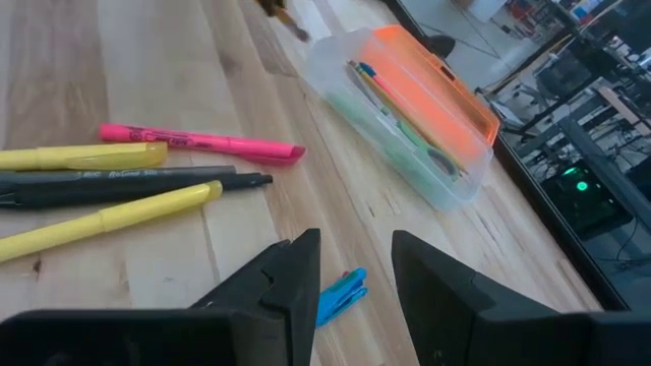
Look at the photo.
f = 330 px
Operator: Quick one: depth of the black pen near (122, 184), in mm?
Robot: approximately 177 mm
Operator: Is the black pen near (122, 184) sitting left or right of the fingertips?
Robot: left
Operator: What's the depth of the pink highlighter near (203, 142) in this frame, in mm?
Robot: approximately 222 mm
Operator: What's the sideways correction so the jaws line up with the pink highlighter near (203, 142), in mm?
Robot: left by 94 mm
